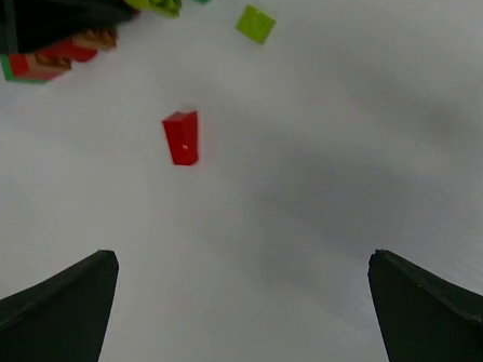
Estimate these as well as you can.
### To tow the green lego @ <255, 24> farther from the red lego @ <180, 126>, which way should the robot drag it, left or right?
right

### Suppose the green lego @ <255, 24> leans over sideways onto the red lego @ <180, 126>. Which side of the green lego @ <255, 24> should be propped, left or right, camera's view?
left

